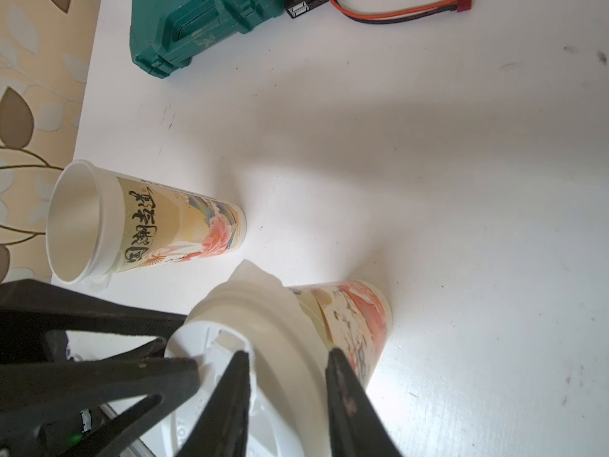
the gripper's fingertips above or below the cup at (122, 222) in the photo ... Below.
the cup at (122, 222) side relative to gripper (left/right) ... Left.
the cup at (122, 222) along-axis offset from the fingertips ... 116 mm.
